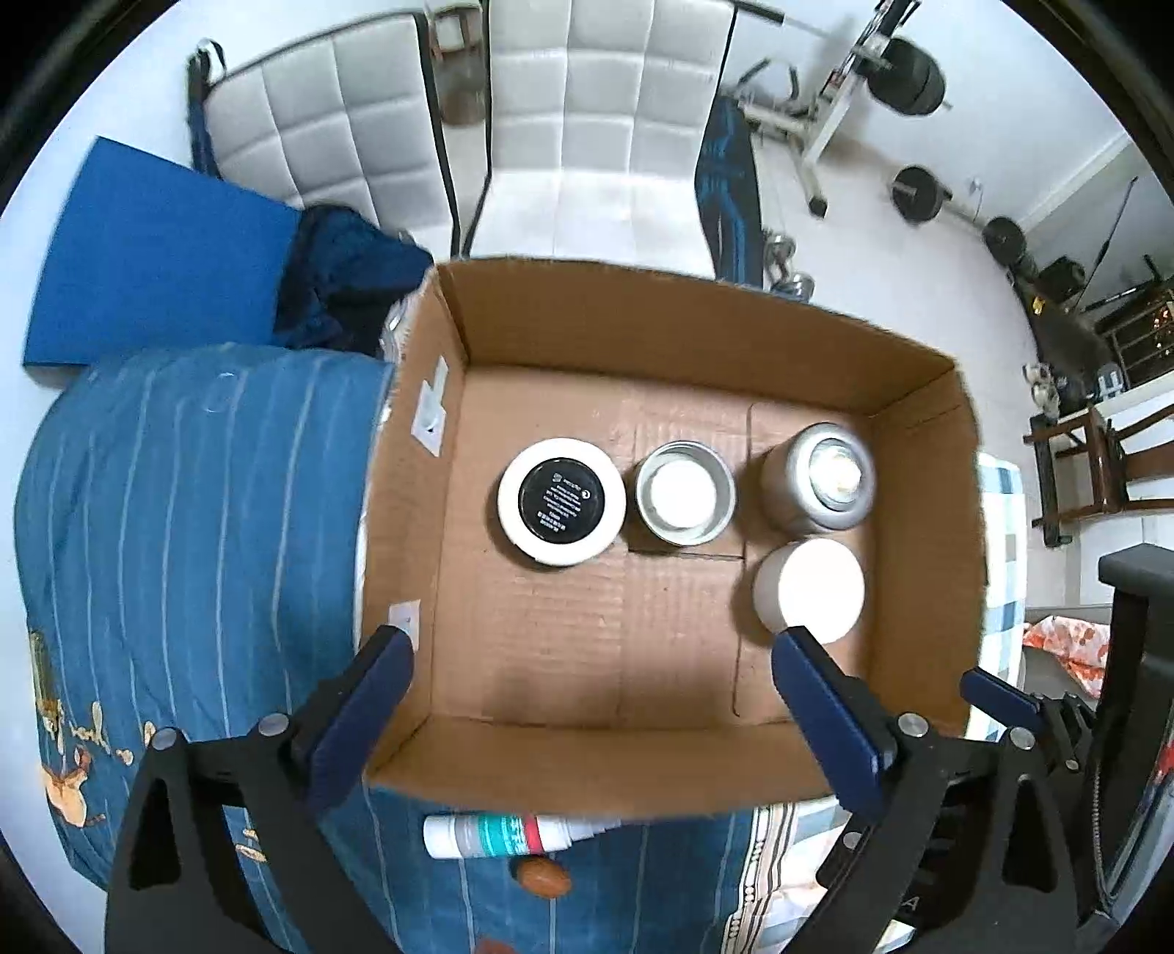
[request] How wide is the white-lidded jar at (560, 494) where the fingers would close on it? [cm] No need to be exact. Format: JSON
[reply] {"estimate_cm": 7}
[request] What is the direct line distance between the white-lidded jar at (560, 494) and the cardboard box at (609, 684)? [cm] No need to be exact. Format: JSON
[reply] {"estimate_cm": 12}
